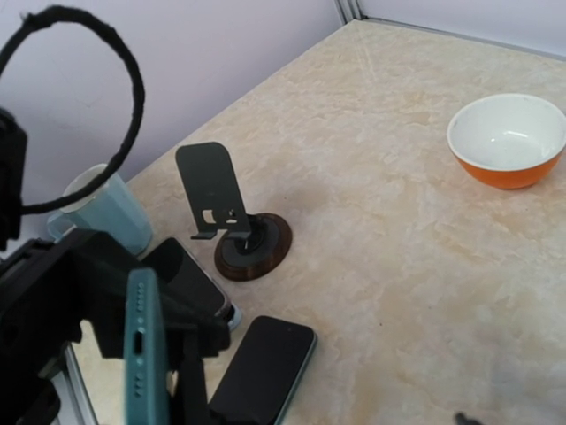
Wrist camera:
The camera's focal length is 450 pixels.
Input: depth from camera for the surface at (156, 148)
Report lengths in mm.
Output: 786 mm
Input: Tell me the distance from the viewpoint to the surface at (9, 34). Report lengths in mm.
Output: 571 mm
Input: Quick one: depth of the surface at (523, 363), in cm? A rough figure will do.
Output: 31 cm
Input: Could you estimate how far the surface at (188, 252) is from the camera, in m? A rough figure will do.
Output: 0.51 m
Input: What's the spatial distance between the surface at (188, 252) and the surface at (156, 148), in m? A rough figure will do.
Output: 0.34 m
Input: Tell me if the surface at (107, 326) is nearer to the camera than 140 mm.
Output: No
